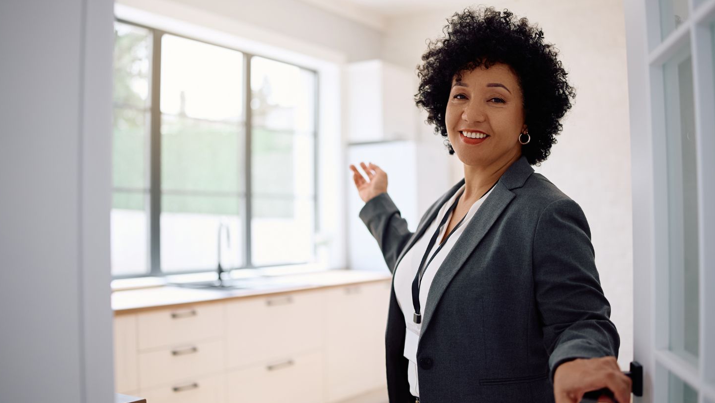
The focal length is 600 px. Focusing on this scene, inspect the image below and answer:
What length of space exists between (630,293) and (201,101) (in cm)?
348

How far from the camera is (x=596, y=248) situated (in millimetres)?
4632

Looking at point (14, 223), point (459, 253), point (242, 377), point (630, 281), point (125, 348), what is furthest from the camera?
point (630, 281)

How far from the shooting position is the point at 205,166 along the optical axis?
168 inches

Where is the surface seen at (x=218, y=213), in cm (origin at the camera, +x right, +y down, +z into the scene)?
(-101, 9, 437)

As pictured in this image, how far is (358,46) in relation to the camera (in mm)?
5360

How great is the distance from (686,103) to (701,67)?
108 mm

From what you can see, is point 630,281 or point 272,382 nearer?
point 272,382

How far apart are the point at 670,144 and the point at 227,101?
3.90 metres

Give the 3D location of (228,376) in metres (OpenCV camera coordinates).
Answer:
(-0.68, 0.92, 3.16)

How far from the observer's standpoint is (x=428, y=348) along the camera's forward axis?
4.18 feet

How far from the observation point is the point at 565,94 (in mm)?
1507

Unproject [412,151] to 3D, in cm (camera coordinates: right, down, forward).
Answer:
(44, -40, 472)

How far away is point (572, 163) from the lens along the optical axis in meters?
4.78

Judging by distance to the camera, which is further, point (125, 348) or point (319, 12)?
point (319, 12)

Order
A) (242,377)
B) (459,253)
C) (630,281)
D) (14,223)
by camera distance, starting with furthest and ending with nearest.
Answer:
(630,281) > (242,377) > (459,253) > (14,223)

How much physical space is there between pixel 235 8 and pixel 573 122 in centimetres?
271

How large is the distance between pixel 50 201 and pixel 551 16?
479cm

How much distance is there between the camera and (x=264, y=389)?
11.0 ft

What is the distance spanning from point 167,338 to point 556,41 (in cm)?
375

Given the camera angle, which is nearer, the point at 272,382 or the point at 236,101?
the point at 272,382

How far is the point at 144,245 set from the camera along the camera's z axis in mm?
3839

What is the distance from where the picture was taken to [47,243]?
759mm
